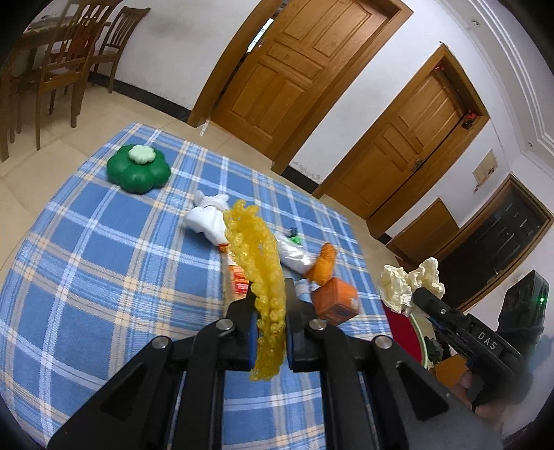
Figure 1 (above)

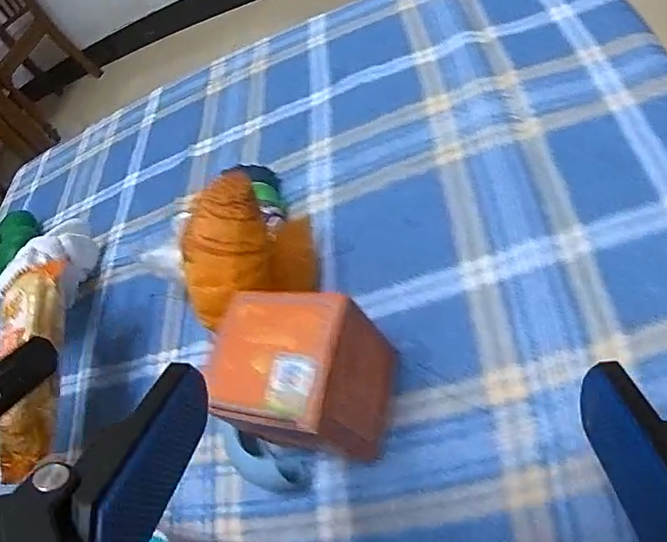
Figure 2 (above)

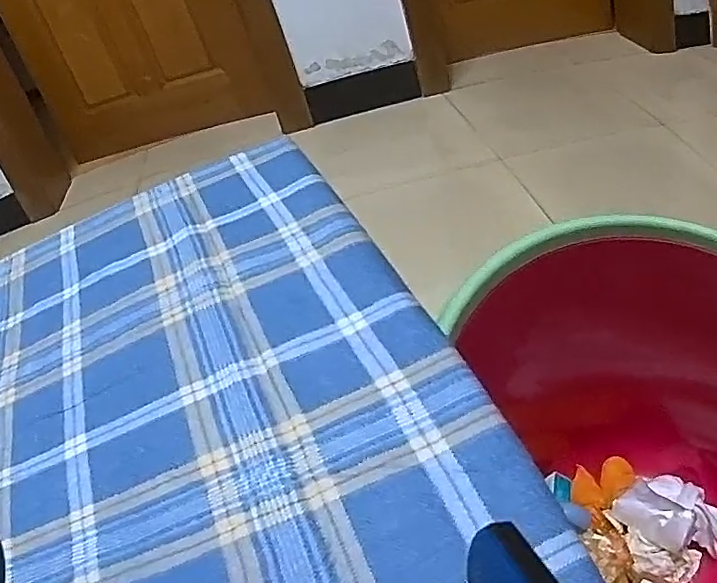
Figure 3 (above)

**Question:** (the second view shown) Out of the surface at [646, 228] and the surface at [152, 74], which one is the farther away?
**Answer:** the surface at [152, 74]

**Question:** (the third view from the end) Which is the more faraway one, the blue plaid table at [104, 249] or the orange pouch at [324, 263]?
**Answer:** the orange pouch

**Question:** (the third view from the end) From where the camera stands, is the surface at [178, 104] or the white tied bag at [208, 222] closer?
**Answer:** the white tied bag at [208, 222]

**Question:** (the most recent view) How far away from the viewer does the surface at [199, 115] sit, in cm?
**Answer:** about 200.8 cm

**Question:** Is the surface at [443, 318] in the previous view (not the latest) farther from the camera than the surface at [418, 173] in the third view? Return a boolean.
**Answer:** false

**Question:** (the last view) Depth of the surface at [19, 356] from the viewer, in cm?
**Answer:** about 35.1 cm

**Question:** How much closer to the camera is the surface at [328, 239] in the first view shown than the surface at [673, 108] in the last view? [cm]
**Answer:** 113.5 cm

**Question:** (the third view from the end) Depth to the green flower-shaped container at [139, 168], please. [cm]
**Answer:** about 22.5 cm

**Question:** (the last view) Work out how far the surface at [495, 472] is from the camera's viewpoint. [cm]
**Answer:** about 22.5 cm

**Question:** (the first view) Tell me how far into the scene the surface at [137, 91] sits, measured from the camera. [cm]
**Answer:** about 137.3 cm

